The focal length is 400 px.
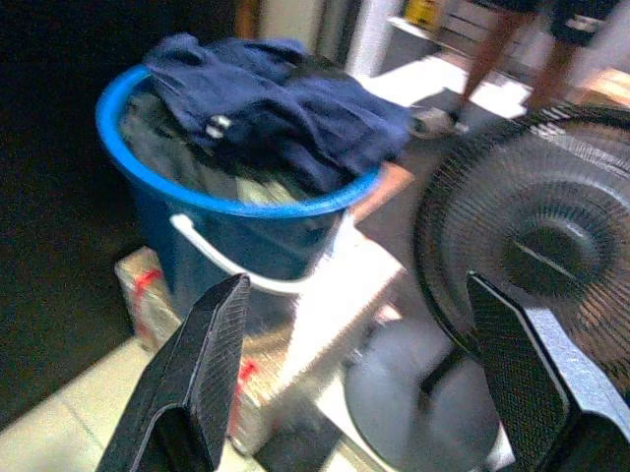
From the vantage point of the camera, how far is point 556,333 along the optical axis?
0.08m

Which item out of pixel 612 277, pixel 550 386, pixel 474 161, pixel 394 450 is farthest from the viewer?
pixel 394 450

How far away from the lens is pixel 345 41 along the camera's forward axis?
125.7cm

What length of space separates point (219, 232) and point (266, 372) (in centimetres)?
27.0

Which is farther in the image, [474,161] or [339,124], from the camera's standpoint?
[474,161]

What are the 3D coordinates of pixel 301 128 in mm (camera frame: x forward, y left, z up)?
(425, 14, 109)

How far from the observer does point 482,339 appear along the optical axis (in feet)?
0.34

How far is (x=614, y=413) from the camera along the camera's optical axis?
0.06 m

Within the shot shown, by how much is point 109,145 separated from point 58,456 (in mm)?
609

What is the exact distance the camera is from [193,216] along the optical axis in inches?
14.66

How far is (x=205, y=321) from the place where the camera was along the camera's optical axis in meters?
0.09

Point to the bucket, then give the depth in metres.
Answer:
(216, 237), 0.392 metres

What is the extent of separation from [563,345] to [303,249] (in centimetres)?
37.4

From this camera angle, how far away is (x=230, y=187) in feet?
1.42

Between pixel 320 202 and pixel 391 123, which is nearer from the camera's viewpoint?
pixel 320 202

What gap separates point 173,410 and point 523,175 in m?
0.50

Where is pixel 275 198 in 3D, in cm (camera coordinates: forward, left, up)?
(46.5, 4.7, 3.8)

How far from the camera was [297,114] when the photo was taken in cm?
40.9
